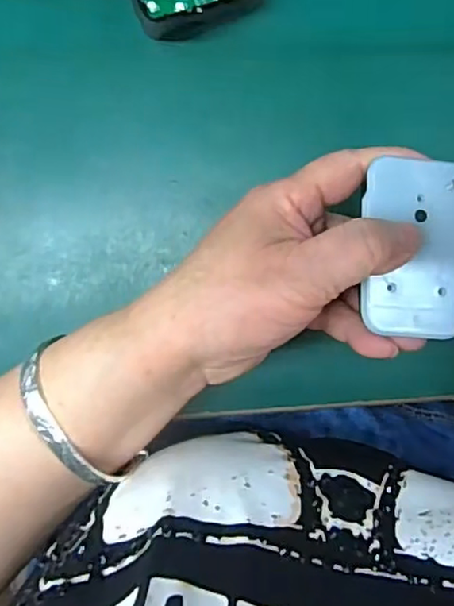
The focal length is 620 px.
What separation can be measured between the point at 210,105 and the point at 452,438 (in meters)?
0.239

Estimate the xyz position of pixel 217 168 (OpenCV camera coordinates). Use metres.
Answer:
(-0.005, -0.074, 0.336)

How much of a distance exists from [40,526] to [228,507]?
0.087 m

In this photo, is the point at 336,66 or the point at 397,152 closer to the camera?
the point at 397,152

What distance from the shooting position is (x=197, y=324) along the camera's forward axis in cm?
22.6

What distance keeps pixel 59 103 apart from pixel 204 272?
0.169 meters

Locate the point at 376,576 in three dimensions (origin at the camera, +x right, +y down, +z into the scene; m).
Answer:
(0.057, 0.102, 0.239)

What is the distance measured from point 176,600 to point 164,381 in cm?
7.3

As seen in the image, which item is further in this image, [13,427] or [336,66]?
[336,66]

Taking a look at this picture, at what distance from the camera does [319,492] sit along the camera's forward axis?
259mm

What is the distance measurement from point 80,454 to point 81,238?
0.418 ft

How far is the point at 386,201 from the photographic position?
234mm

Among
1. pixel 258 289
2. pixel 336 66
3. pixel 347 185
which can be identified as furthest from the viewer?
pixel 336 66

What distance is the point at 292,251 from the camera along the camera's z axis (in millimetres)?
225

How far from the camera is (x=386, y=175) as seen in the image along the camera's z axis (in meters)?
0.234

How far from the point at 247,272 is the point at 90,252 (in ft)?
0.454

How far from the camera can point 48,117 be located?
337 millimetres

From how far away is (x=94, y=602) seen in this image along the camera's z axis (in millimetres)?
217

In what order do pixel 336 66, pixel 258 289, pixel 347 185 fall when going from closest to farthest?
pixel 258 289
pixel 347 185
pixel 336 66

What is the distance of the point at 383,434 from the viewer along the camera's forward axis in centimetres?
35.4

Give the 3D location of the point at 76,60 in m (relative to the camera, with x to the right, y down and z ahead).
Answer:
(-0.083, -0.135, 0.338)

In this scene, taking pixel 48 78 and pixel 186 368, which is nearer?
pixel 186 368

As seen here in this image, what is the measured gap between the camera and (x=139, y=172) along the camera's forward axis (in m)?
0.336
